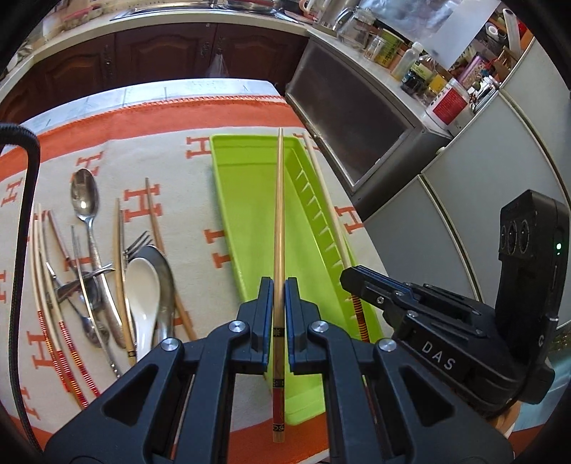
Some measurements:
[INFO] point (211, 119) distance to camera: 312 mm
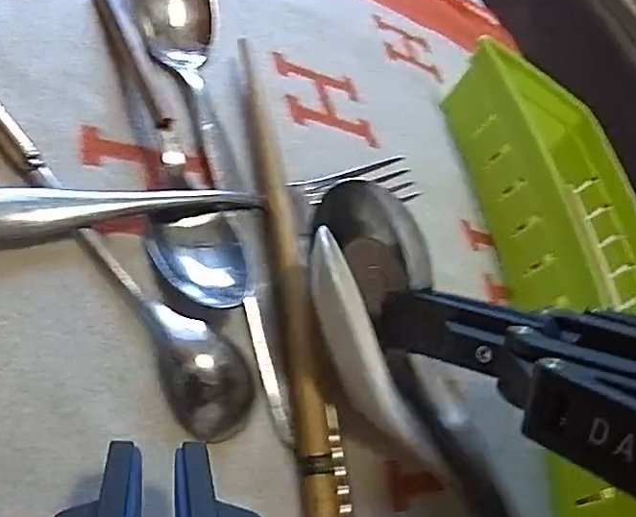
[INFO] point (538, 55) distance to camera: 819 mm
